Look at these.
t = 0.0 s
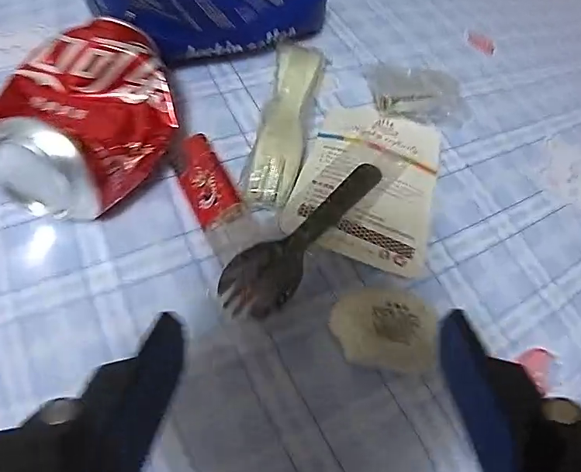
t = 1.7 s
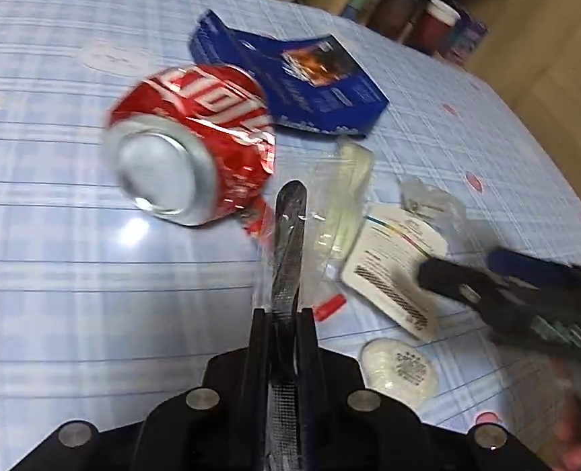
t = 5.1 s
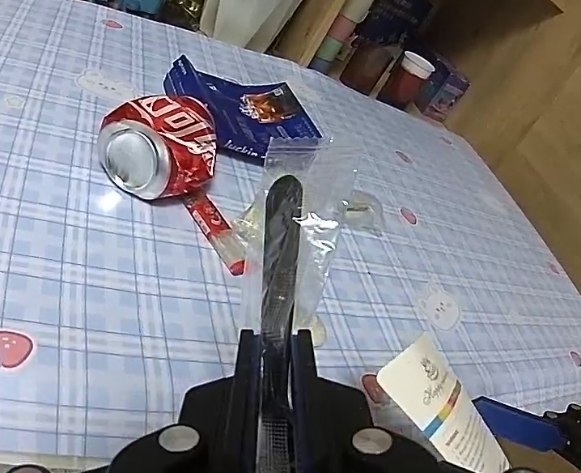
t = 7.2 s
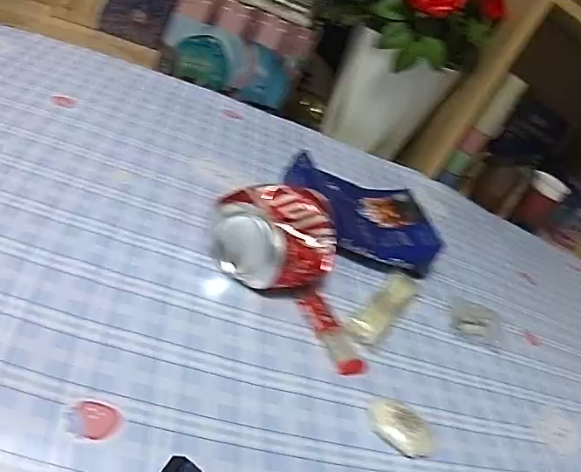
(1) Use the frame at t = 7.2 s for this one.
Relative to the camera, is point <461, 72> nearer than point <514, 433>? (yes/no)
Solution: No
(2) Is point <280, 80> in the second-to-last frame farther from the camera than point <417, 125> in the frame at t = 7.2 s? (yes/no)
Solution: No
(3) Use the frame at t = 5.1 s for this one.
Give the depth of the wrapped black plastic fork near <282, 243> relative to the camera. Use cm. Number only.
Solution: 12.7
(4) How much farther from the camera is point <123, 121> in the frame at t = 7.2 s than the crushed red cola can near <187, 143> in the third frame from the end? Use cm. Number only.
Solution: 35.5
